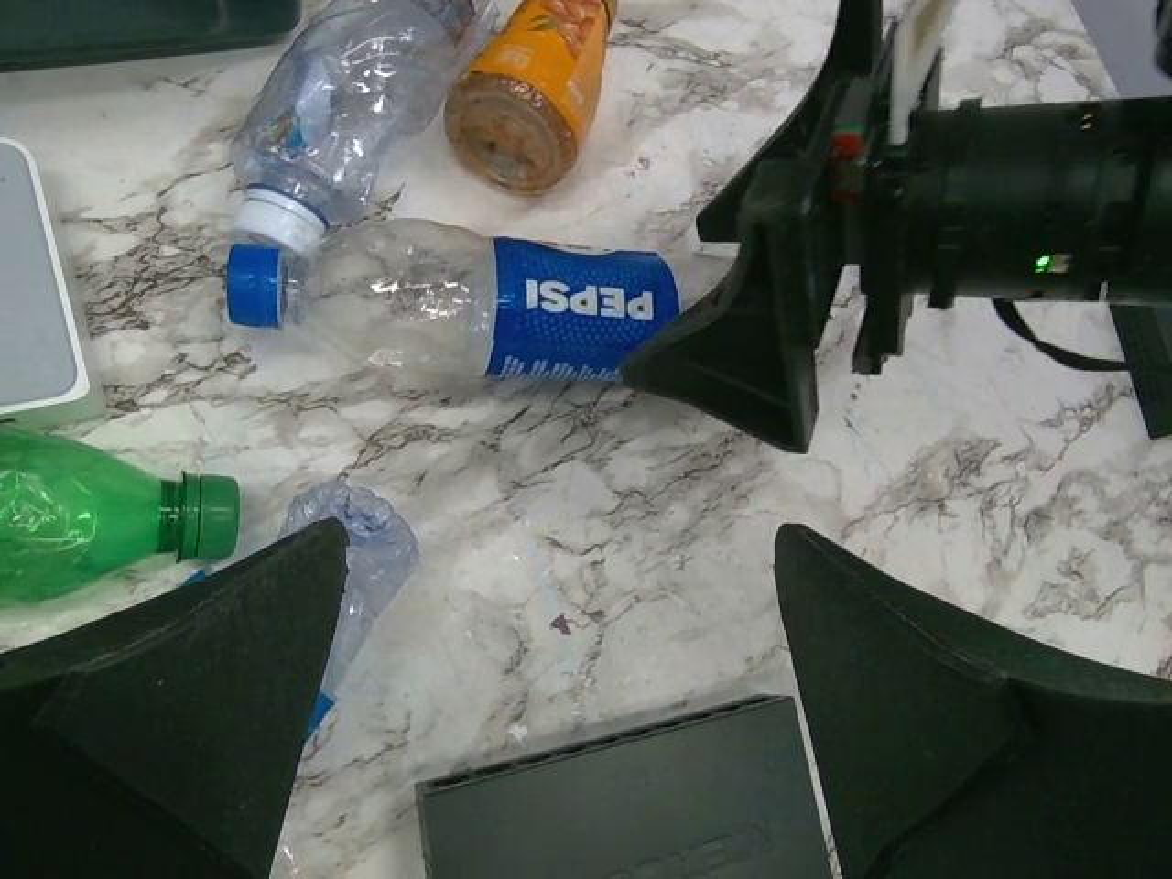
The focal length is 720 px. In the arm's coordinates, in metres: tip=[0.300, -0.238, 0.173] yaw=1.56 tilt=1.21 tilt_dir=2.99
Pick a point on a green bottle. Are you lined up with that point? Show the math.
Green bottle: at (83, 513)
Spot straight below the gripper: (437, 608)
Offset right in the picture ≈ -0.117 m
Offset up in the picture ≈ 0.021 m
Picture right, in the arm's axes = (cos(yaw), sin(yaw)) = (cos(1.56), sin(1.56)) = (0.011, 1.000)
Picture up, in the arm's axes = (-sin(yaw), cos(yaw)) = (-1.000, 0.011)
Move = offset right × picture right + offset up × picture up = -0.117 × (0.011, 1.000) + 0.021 × (-1.000, 0.011) = (-0.022, -0.117) m
New position = tip + move = (0.300, -0.238) + (-0.022, -0.117) = (0.278, -0.355) m
Distance to move = √((-0.022)² + (-0.117)²) = 0.119 m
Lined up (within 0.02 m)? 0.119 ≥ 0.02, so no
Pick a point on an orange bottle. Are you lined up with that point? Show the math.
Orange bottle: at (519, 114)
Spot straight below the gripper: (437, 608)
Offset right in the picture ≈ 0.012 m
Offset up in the picture ≈ 0.201 m
Picture right, in the arm's axes = (cos(yaw), sin(yaw)) = (cos(1.56), sin(1.56)) = (0.011, 1.000)
Picture up, in the arm's axes = (-sin(yaw), cos(yaw)) = (-1.000, 0.011)
Move = offset right × picture right + offset up × picture up = 0.012 × (0.011, 1.000) + 0.201 × (-1.000, 0.011) = (-0.201, 0.014) m
New position = tip + move = (0.300, -0.238) + (-0.201, 0.014) = (0.099, -0.224) m
Distance to move = √((-0.201)² + 0.014²) = 0.201 m
Lined up (within 0.02 m)? 0.201 ≥ 0.02, so no
